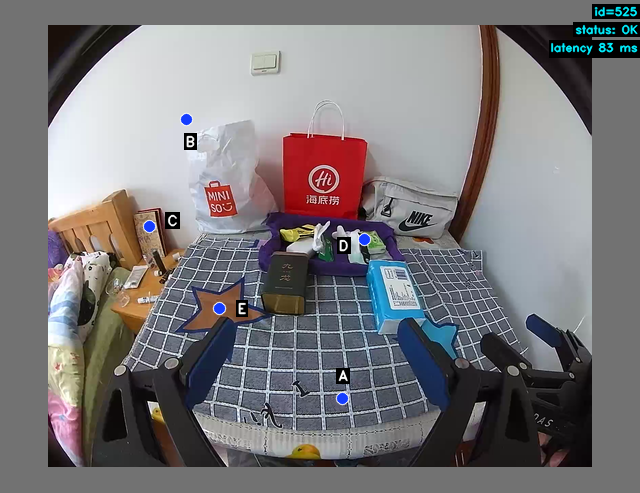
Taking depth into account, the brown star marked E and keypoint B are 63 centimeters apart.
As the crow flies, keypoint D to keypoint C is 85 centimeters.
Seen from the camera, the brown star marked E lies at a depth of 38 centimeters.
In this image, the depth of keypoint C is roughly 67 centimeters.
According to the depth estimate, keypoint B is 48 centimeters from the camera.
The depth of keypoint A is 28 centimeters.
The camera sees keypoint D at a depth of 54 centimeters.
